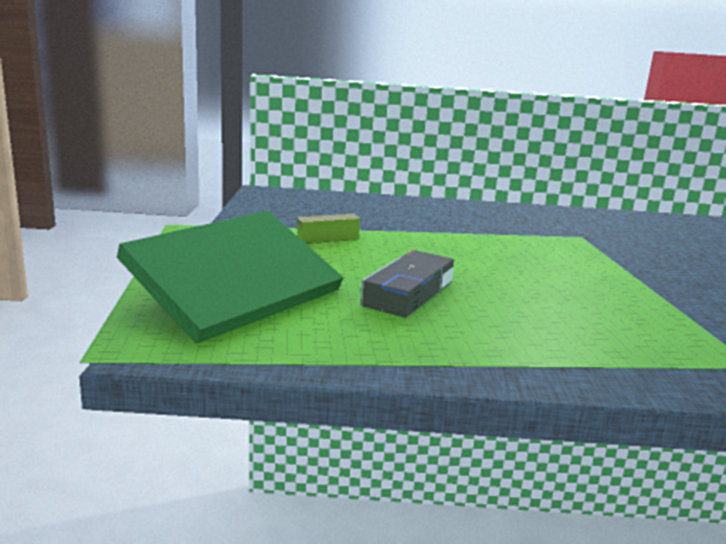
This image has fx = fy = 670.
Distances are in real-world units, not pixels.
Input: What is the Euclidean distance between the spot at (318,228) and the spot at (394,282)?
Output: About 0.19 meters
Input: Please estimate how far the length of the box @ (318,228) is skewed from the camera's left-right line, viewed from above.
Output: About 25 degrees
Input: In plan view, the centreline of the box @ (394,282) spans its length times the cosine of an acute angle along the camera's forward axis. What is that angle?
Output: About 27 degrees
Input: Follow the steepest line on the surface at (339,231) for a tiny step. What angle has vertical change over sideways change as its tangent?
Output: About 90 degrees
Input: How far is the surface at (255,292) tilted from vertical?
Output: About 67 degrees
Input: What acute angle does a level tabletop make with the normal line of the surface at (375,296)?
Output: About 0 degrees
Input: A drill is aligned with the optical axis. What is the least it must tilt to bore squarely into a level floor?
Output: About 70 degrees
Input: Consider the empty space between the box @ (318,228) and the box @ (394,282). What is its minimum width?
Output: About 0.11 meters
